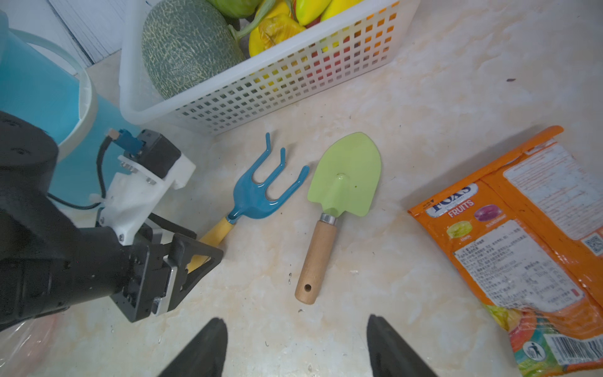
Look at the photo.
Give the horizontal offset in the image from the fingertips to the crinkled orange packet located at column 522, row 212. Tell me briefly. 174 mm to the right, roughly.
Relative to the gripper, where exactly is the basket located at column 277, row 84: left/right, above/below, ahead/behind? Reply in plain English. 24 mm to the left, 89 mm up and 200 mm forward in the gripper frame.
What's the forward offset of the blue fork located at column 260, row 196 from the fingertips along the tool axis? Tell me briefly. About 178 mm along the axis.
In this picture, the trowel located at column 345, row 176 is left of the gripper or right? Tell me briefly. right
Give the horizontal offset in the image from the fingertips to the blue fork located at column 260, row 196. Tell me briefly. I'd say 48 mm to the left.
How far ahead of the fingertips, along the gripper's axis, is the crinkled orange packet located at column 522, row 212? Tell me briefly. It's 81 mm.
Given the gripper's current pointing direction, how far ahead of the fingertips is the trowel located at column 345, row 176? Tell me briefly. 155 mm ahead.
